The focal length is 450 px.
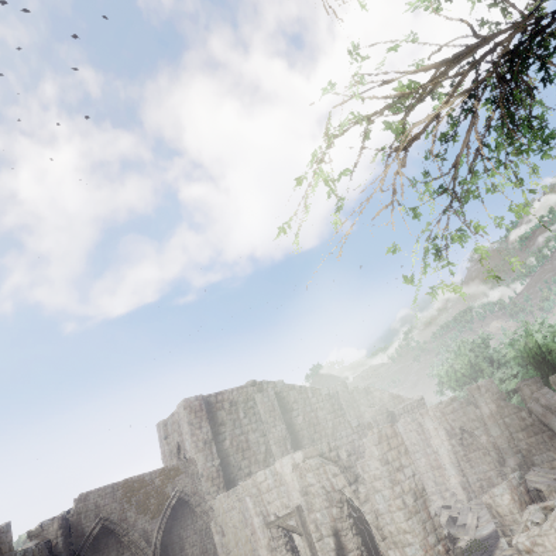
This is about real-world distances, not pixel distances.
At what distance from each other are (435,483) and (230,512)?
14734 millimetres

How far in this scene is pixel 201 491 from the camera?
26799 mm

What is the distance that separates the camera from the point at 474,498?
1110 inches

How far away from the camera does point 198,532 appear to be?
25812 mm

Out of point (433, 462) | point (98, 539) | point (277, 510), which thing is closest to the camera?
point (277, 510)

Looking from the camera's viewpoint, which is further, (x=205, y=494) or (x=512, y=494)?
(x=205, y=494)

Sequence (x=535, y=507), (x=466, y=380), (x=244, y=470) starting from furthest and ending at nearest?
1. (x=466, y=380)
2. (x=244, y=470)
3. (x=535, y=507)

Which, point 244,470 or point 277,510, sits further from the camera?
point 244,470

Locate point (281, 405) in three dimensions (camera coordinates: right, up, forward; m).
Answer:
(0.43, -8.87, 32.09)

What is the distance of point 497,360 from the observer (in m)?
41.9

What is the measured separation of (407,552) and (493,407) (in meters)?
15.3

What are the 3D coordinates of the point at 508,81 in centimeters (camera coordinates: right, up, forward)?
(125, 106, 228)

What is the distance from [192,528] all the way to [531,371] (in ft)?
87.6

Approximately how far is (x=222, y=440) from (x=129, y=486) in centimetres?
597

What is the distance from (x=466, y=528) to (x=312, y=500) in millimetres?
8433

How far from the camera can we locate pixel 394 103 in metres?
2.21

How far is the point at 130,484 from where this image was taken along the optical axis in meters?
25.1

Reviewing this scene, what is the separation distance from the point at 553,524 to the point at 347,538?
28.7 feet

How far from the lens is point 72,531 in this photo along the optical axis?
2278 centimetres

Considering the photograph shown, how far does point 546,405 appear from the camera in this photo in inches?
937

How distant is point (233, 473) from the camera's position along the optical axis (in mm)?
28357

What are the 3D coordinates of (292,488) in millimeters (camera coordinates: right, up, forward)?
(733, -8736, 19220)

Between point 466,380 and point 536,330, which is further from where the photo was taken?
point 466,380
